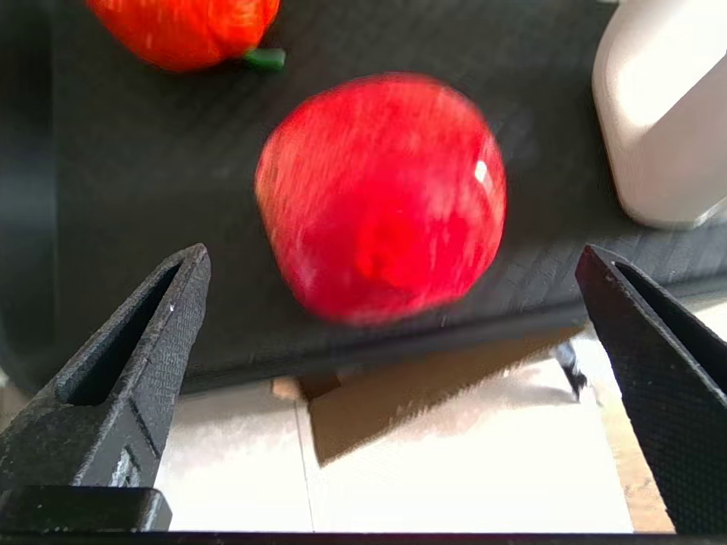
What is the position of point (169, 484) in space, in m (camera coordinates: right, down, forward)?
(-0.421, 0.457, 1.034)

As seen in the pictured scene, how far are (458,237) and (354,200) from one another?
0.101ft

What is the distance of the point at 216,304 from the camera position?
0.20 meters

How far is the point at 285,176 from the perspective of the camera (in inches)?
5.38

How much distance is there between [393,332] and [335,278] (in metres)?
0.06

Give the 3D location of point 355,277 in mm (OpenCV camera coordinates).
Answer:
(-3, 1, 138)

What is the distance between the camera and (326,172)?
129 millimetres

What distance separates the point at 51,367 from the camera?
0.18 m

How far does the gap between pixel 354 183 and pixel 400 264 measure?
1.00 inches

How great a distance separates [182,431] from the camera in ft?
3.51

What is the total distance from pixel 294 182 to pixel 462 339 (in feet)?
0.32

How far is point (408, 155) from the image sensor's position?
12.5 centimetres

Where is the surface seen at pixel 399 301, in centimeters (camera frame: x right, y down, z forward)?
(1.0, 0.9, 14.5)

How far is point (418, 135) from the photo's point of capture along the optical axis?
127 mm

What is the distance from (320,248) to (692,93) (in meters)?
0.14

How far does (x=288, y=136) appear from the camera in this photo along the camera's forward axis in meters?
0.14

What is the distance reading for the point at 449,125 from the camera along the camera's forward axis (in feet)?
0.43
